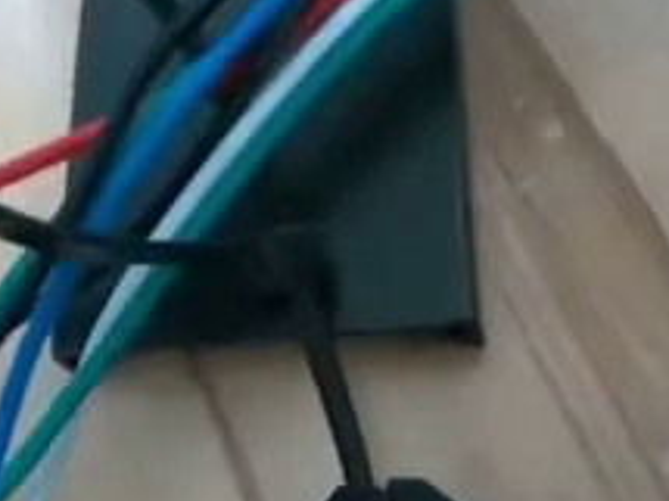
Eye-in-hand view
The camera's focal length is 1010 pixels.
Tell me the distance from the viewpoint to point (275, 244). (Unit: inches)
4.7 in

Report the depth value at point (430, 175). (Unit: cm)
12.2 cm

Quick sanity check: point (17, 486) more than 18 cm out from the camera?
no

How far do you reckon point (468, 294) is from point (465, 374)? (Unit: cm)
0.9 cm

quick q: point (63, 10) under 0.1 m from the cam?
no

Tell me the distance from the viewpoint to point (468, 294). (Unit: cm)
11.6 cm

